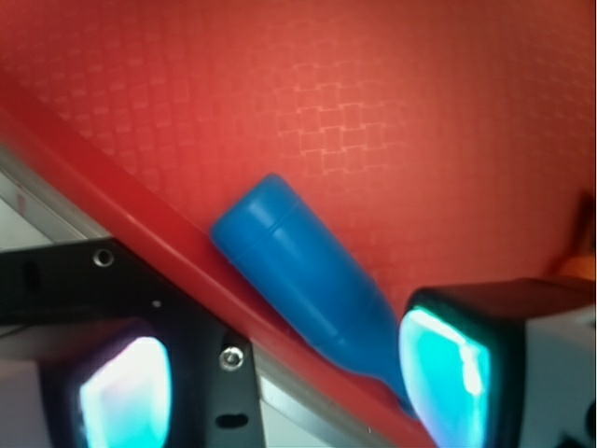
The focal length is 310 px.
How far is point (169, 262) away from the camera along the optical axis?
109mm

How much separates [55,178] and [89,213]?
0.017 meters

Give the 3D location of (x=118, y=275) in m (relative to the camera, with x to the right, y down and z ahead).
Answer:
(-0.060, 0.017, 0.110)

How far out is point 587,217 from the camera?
0.130 meters

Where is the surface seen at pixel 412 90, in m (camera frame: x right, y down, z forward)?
(0.051, -0.055, 0.120)

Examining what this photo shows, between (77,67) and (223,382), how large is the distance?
13.4 centimetres

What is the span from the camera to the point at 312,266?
0.098 metres

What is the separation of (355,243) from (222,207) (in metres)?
0.056

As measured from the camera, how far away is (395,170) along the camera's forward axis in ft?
0.404

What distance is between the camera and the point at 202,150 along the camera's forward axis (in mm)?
118

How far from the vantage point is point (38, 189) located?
112mm

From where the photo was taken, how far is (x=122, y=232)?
0.107 meters

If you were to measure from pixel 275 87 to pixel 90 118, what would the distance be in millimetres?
73

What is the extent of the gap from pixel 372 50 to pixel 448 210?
71mm

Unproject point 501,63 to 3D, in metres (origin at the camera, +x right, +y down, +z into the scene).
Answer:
(0.092, -0.070, 0.120)

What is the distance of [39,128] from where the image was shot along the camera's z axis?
0.107 m

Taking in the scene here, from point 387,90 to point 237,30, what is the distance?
0.204 ft

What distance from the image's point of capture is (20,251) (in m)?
0.107
